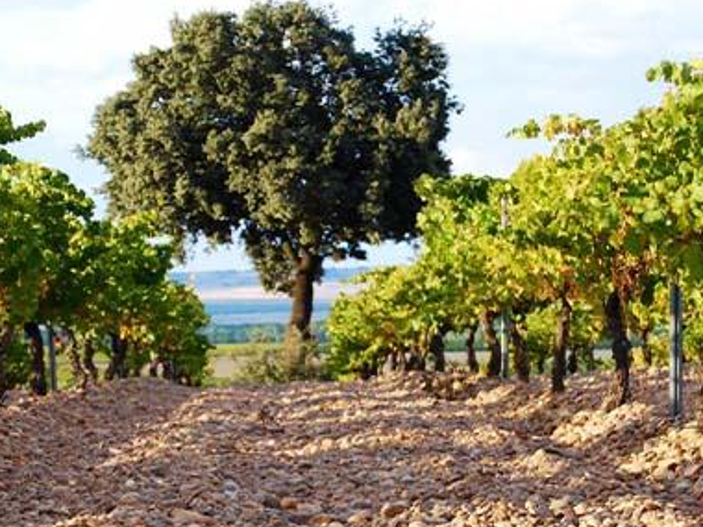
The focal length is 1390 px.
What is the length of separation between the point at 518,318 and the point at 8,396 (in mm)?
12193

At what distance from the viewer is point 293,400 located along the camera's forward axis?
3087 centimetres

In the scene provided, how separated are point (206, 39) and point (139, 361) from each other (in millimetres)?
13230

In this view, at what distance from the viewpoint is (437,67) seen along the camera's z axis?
168 feet

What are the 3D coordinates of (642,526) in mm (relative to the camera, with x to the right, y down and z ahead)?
(2338, 2110, 11233)

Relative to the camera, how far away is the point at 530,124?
819 inches

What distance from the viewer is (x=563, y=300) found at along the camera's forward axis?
2505 centimetres

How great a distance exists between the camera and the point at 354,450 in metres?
18.1

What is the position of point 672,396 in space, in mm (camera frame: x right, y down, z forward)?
(4154, 1726, 18138)

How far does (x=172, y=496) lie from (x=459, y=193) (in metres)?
22.4

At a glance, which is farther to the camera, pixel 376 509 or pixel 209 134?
pixel 209 134

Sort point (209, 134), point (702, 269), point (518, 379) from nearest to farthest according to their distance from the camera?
point (702, 269) < point (518, 379) < point (209, 134)

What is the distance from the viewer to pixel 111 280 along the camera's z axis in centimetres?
2945

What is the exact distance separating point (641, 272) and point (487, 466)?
578cm

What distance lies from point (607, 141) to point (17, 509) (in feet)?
30.8

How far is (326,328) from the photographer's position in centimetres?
6049

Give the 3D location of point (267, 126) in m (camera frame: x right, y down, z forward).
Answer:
(-2.90, -4.71, 47.63)

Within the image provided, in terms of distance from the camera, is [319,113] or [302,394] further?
[319,113]

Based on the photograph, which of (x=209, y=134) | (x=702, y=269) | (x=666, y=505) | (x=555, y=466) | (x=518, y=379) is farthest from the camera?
(x=209, y=134)

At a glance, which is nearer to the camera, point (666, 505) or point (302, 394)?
point (666, 505)

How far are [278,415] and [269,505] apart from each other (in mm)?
12688

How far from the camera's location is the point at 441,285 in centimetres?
3038

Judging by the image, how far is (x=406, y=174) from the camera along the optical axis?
159 ft
